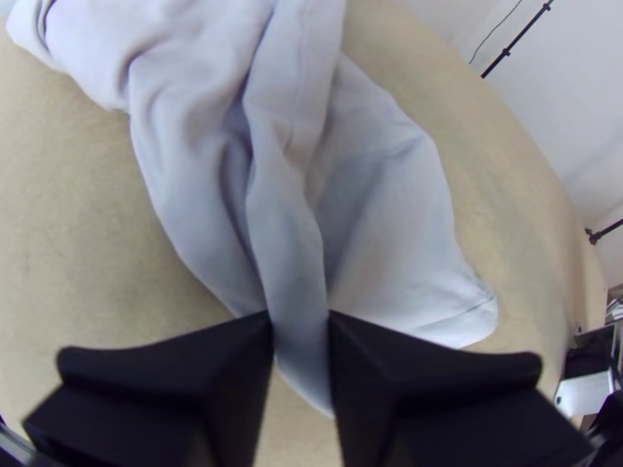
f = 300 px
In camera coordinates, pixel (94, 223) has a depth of 11 centimeters.
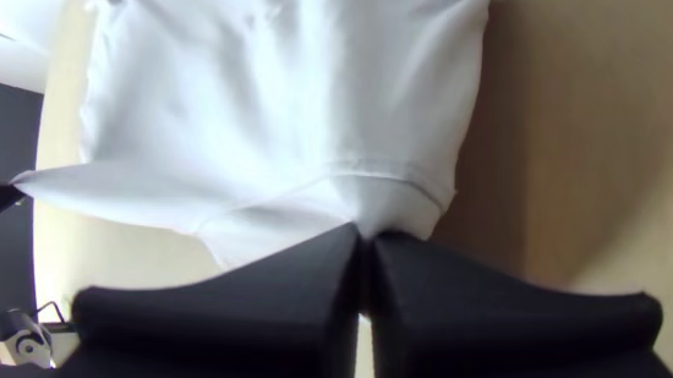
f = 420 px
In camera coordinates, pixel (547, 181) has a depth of 21 centimeters.
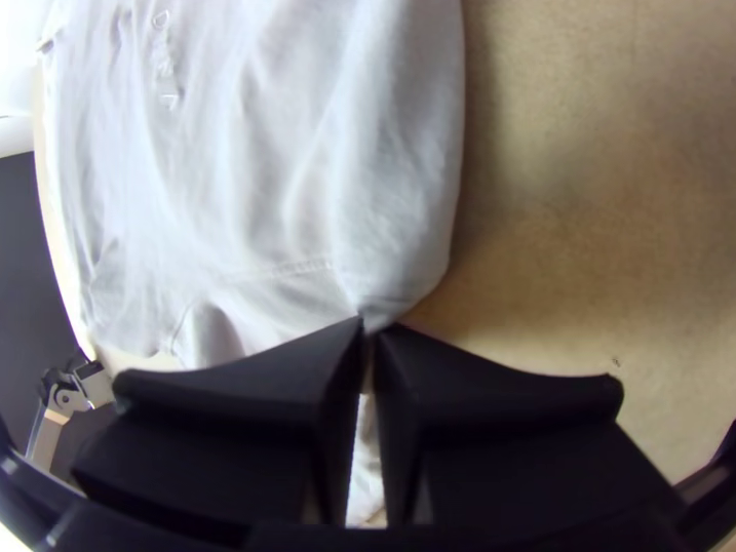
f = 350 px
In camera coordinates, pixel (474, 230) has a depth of 9 centimeters.
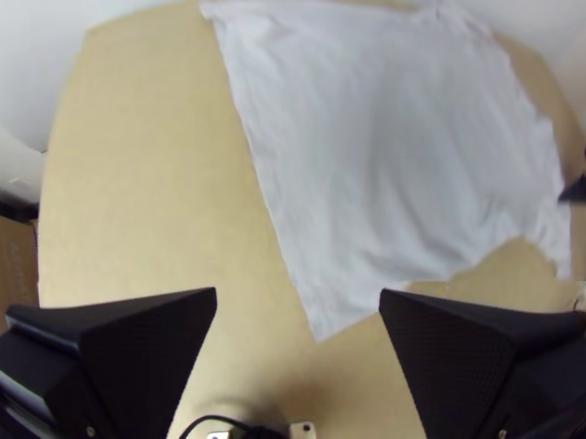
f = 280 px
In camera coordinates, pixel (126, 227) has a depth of 27 centimeters.
